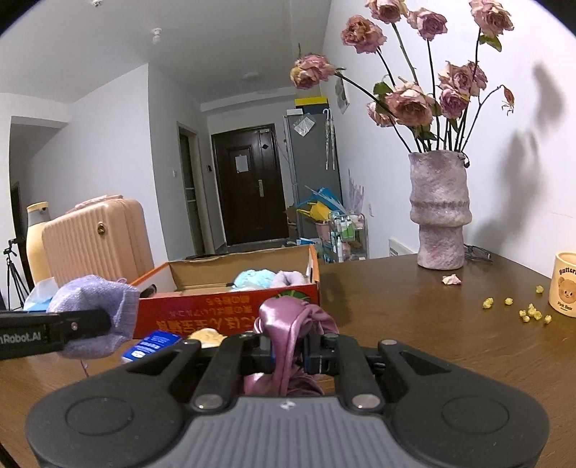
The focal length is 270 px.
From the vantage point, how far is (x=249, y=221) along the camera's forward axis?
15.918ft

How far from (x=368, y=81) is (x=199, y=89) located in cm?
324.1

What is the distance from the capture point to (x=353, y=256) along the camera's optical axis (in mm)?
2089

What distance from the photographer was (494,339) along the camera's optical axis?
245 mm

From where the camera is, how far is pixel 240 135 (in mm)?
4415

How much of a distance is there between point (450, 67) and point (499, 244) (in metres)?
0.446

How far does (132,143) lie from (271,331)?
315.2 centimetres

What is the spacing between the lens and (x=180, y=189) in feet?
10.651

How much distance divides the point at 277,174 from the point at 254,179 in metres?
0.415

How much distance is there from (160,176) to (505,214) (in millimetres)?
3060

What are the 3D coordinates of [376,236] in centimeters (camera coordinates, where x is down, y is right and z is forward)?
(-16.2, 60.2, 176.6)

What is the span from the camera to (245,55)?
103.12 inches

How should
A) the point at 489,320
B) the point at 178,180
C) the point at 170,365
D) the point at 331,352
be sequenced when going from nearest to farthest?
the point at 170,365
the point at 331,352
the point at 489,320
the point at 178,180

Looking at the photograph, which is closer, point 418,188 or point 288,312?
point 288,312

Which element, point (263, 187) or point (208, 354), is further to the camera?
point (263, 187)

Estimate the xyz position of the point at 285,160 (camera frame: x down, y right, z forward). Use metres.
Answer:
(-1.775, -0.061, 4.545)

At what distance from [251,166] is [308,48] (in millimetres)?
2506

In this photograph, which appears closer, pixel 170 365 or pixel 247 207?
pixel 170 365

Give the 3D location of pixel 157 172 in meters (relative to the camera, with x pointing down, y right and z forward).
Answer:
(-0.959, -1.445, 2.585)

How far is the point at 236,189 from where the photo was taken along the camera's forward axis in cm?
469.7

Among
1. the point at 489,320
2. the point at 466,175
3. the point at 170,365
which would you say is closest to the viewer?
the point at 170,365

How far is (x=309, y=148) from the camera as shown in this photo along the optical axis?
2857 mm

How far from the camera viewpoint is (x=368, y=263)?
59.8 centimetres
